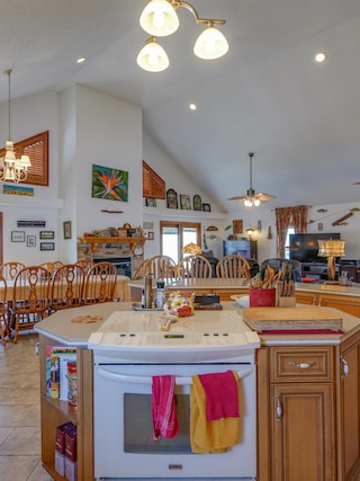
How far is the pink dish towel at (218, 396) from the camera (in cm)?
150.2
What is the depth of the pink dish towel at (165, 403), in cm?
148.3
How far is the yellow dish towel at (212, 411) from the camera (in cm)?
149.3
